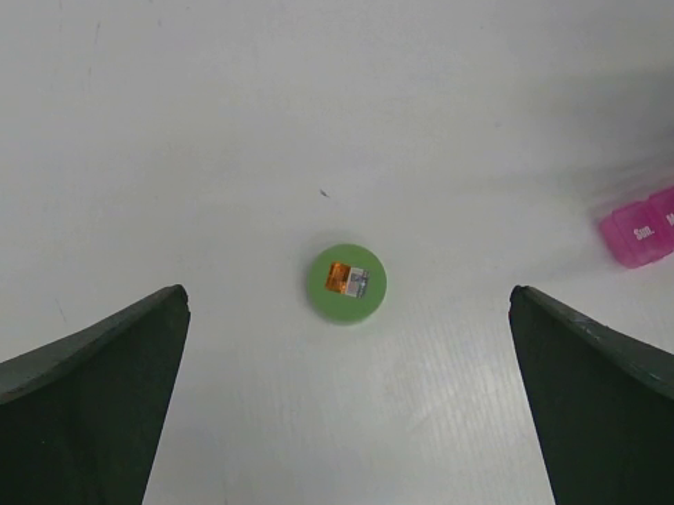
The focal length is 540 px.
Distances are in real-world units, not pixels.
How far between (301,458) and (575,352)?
0.823 feet

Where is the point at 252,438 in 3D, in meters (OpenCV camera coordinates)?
(-0.050, 0.110, 0.327)

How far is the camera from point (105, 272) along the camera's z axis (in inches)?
13.91

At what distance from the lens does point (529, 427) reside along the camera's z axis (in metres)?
0.33

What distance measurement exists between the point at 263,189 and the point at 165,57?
12.9 centimetres

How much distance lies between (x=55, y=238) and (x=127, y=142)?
0.261 feet

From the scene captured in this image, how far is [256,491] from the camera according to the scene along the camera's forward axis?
0.32 m

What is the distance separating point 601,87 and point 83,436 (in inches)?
16.13

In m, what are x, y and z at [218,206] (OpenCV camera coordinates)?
(-0.079, -0.031, 0.365)

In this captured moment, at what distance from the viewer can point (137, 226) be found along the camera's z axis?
361mm

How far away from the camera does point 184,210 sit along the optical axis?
1.195 ft

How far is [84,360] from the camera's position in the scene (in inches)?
3.79

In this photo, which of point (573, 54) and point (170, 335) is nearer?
point (170, 335)

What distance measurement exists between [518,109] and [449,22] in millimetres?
87

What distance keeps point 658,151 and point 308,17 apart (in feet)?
0.90

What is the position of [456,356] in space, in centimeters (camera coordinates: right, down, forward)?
(7.5, 6.5, 34.0)

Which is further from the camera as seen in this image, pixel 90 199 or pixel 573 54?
pixel 573 54

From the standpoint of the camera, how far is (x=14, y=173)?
37.1cm

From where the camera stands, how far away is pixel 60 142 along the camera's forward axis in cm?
37.7

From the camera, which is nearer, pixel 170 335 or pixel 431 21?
pixel 170 335

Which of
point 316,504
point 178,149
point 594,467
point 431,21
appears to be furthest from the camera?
point 431,21

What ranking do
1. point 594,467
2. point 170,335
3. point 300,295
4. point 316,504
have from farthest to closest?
point 300,295, point 316,504, point 170,335, point 594,467

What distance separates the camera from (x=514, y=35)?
0.40 metres
